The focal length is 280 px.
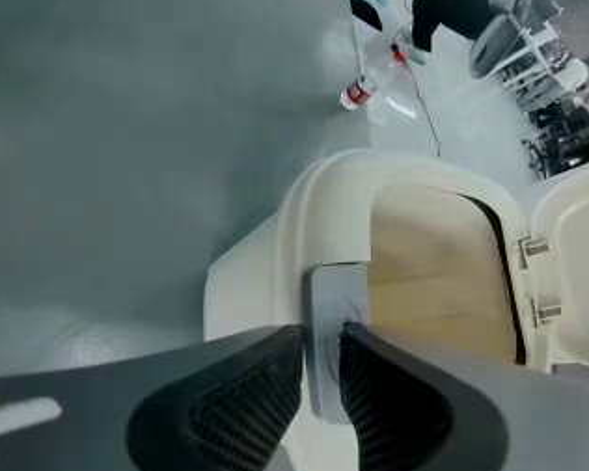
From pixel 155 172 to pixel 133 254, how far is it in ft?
0.485

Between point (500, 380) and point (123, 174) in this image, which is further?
point (123, 174)

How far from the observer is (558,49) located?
238.3cm

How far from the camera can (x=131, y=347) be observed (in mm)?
405

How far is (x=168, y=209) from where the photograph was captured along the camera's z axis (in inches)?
18.60

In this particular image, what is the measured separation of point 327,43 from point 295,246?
2.958ft

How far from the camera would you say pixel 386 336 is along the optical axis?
0.323ft

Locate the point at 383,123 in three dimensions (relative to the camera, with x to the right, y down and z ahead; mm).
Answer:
(455, -573, 1324)

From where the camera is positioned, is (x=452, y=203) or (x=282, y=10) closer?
(x=452, y=203)

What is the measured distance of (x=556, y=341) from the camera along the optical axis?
0.199 meters

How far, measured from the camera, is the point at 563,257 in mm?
202

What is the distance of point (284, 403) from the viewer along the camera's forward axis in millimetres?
104

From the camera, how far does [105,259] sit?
16.14 inches

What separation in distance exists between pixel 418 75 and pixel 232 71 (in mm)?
1686

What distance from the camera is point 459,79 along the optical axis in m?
2.094

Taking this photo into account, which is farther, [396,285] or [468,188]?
[396,285]

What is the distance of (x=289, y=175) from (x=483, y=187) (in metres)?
0.437

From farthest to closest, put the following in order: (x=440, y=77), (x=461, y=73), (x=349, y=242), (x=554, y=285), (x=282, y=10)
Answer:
(x=461, y=73)
(x=440, y=77)
(x=282, y=10)
(x=554, y=285)
(x=349, y=242)

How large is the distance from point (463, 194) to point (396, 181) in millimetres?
100

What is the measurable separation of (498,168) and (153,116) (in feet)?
8.707

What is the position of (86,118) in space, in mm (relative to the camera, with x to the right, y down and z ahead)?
(-380, -196, 422)

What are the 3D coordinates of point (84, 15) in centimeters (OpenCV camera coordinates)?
(-47.8, -45.5, 42.9)

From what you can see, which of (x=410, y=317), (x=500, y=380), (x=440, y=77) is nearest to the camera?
(x=500, y=380)
